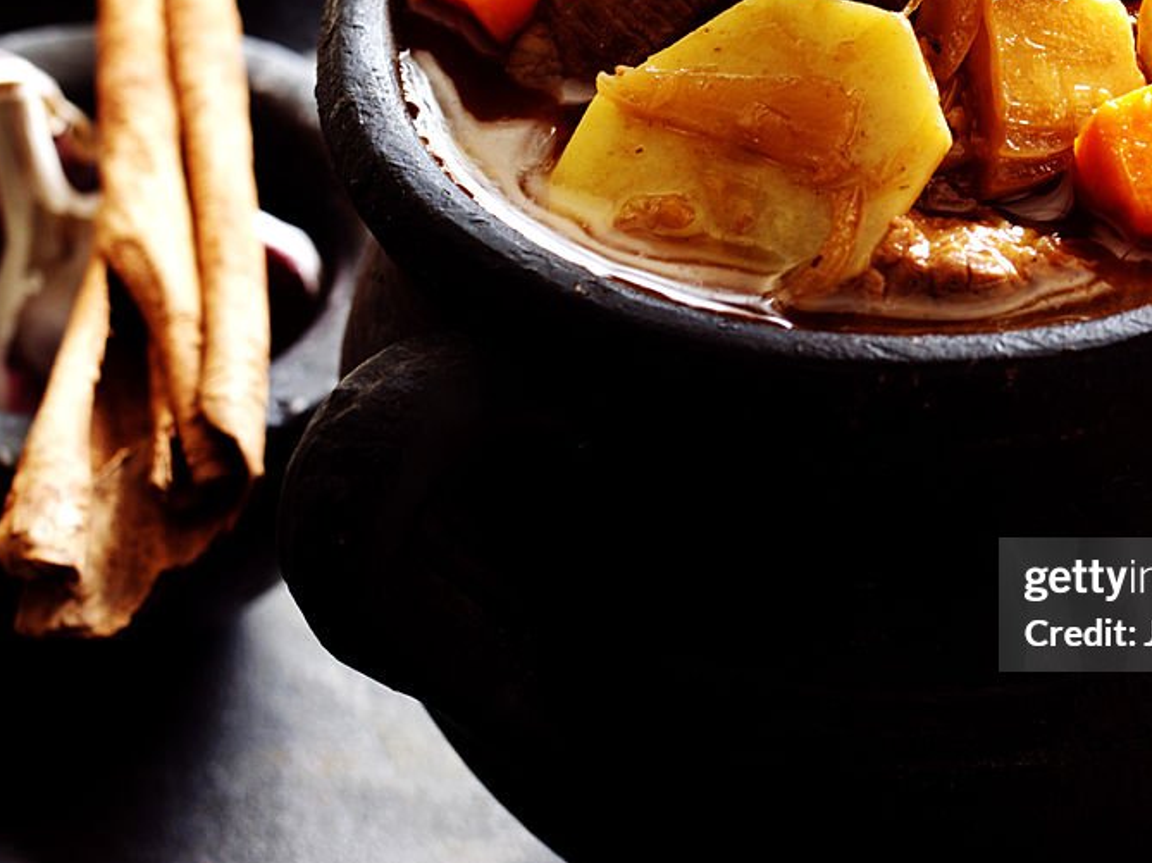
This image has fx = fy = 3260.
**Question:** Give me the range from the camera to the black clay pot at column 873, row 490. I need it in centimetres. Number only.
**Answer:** 35.7

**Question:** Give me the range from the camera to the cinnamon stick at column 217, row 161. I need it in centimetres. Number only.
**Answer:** 50.7

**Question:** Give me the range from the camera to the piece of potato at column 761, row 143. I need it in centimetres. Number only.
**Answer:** 37.1

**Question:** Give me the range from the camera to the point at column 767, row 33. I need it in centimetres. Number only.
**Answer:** 37.3

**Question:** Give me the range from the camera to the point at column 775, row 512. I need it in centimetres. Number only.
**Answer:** 36.1

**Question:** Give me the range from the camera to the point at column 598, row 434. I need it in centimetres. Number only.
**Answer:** 36.4

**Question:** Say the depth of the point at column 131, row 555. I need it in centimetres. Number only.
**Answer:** 46.4

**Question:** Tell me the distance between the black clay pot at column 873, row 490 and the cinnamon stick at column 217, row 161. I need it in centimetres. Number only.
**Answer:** 18.5

